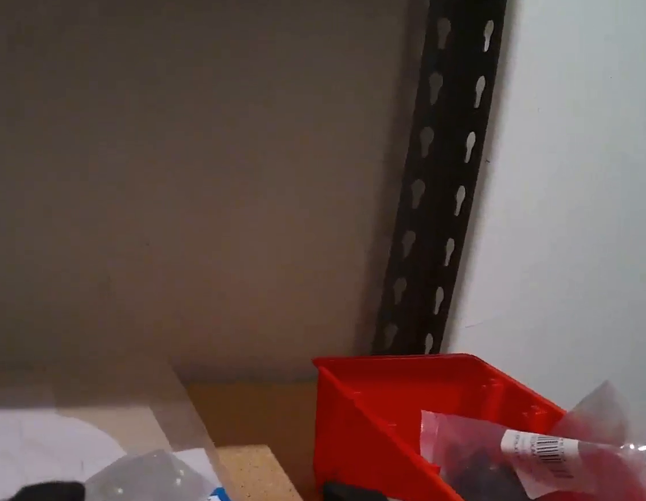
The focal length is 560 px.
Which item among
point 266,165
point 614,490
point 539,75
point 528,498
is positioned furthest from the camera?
point 539,75

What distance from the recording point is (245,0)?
0.37m

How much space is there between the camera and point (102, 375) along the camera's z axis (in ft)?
0.97

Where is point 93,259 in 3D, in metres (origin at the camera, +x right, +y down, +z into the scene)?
(-0.156, 0.002, 0.371)

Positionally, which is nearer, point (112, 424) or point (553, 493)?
point (553, 493)

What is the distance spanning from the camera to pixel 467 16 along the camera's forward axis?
41.5 centimetres

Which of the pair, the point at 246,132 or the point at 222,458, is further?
the point at 246,132

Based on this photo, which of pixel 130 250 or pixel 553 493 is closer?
pixel 553 493

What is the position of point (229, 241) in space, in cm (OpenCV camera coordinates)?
(-6.4, -0.9, 40.8)

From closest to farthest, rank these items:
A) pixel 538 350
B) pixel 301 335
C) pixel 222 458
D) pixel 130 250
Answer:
pixel 222 458
pixel 130 250
pixel 301 335
pixel 538 350

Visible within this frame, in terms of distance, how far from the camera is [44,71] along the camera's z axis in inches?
13.14

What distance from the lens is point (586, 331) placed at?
1.889ft

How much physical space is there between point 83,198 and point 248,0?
0.17 metres

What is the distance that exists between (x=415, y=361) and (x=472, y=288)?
0.21 metres

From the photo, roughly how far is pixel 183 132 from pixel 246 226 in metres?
0.08

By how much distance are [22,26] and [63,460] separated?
0.27 metres

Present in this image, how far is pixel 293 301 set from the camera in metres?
0.44

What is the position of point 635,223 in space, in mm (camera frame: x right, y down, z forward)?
(303, -29, 567)

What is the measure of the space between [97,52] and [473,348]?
0.40m

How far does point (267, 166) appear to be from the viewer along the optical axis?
407mm

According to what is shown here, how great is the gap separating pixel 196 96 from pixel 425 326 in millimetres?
242

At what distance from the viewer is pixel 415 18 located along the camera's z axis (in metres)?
0.42

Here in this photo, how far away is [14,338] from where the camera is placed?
0.36 metres
